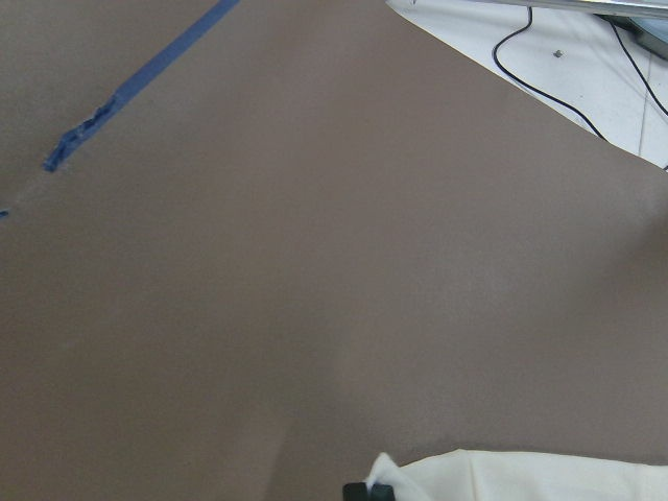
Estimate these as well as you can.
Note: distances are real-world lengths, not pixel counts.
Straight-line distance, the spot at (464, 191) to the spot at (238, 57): 0.166 m.
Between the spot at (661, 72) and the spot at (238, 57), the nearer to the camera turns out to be the spot at (238, 57).
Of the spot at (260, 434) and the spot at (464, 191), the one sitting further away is the spot at (464, 191).
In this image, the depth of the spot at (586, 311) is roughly 0.299 m.
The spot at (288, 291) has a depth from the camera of 0.244 m.
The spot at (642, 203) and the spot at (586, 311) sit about 0.123 m from each other.
